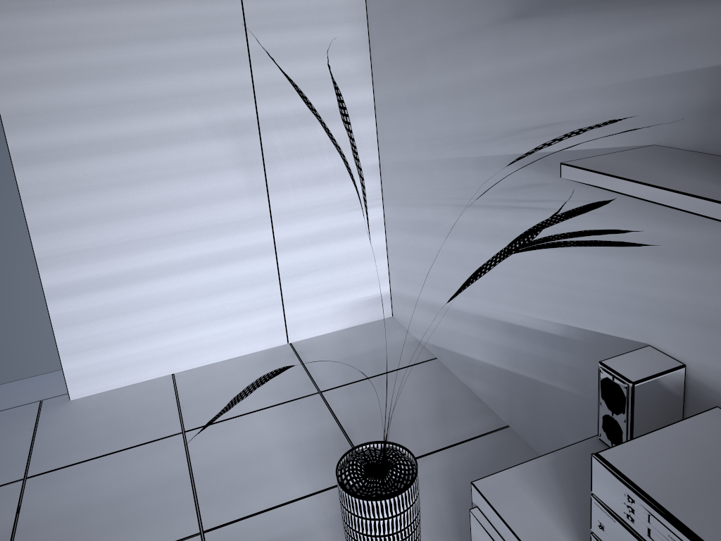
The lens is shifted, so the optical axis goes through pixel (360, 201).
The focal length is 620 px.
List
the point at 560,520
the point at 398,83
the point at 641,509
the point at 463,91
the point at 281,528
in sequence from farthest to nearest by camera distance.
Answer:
the point at 398,83
the point at 463,91
the point at 281,528
the point at 560,520
the point at 641,509

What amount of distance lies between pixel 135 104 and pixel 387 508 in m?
2.00

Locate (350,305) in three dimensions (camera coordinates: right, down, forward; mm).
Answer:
(-52, 563, 3363)

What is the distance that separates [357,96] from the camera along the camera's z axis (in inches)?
123

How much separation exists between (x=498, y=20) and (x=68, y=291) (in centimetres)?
219

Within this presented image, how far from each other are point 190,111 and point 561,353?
189cm

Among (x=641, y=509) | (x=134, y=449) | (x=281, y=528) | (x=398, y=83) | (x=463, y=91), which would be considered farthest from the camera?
(x=398, y=83)

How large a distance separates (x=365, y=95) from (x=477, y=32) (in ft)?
3.45

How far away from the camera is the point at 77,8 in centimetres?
259

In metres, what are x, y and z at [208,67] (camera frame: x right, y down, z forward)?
(-0.69, -0.61, 2.83)

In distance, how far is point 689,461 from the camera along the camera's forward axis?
3.78ft

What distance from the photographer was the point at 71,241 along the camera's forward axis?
2780 mm

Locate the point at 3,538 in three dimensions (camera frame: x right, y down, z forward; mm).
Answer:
(-1216, 1149, 2116)

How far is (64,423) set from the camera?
2.75 metres

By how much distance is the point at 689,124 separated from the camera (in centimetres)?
141

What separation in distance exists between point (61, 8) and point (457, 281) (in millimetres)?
2006

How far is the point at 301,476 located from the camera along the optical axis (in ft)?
7.48

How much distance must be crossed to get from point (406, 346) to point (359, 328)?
1.11 ft

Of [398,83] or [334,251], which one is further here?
[334,251]

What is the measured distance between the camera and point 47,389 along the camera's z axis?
3.06m

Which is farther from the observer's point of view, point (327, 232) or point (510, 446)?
point (327, 232)

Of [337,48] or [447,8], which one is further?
[337,48]

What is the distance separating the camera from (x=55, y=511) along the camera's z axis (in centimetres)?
222
